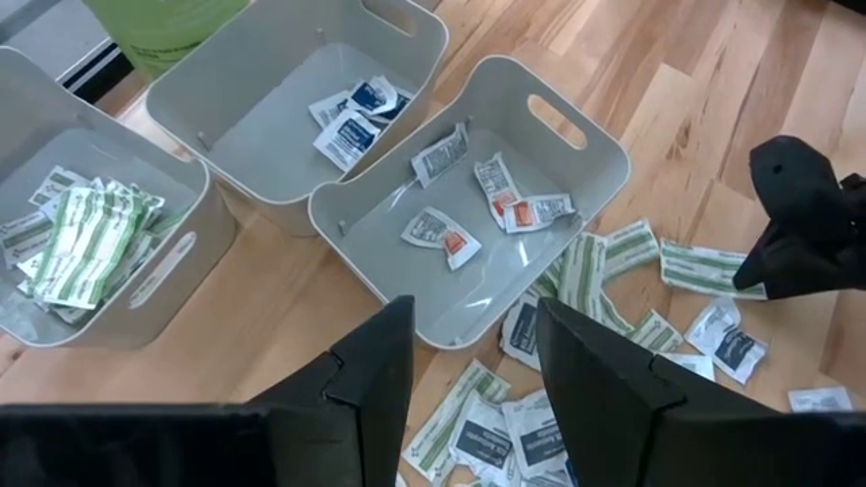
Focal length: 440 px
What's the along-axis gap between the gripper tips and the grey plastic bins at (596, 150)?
Close to 22.9 cm.

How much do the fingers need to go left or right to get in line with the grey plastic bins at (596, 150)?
Best guess: 10.7 cm right.

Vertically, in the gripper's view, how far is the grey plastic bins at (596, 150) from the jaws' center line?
Shift 1.2 cm up to line up.

